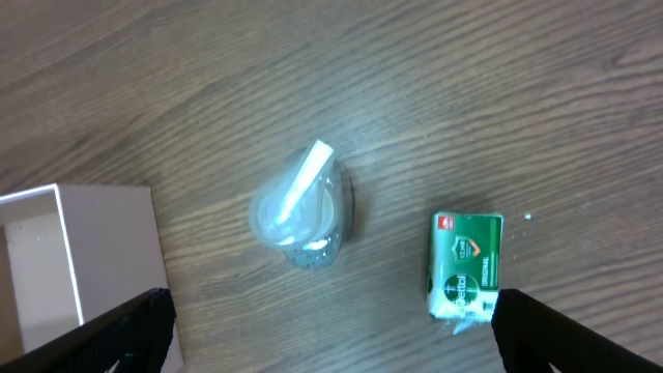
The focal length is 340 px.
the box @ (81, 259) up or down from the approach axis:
down
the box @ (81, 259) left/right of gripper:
left
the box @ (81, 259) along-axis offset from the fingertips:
133 millimetres
